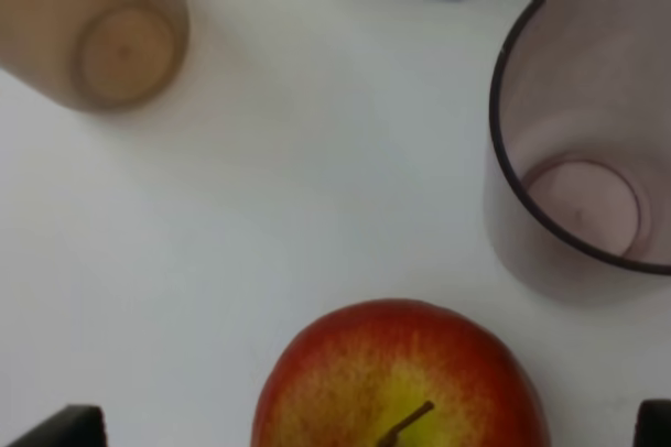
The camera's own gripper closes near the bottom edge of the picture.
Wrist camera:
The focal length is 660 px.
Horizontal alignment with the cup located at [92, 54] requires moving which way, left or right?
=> Left
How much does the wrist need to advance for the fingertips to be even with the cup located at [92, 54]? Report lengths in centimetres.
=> ~13.8 cm
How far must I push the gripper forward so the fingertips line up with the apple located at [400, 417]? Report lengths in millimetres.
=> ~42 mm
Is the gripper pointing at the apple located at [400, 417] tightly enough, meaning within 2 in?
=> Yes
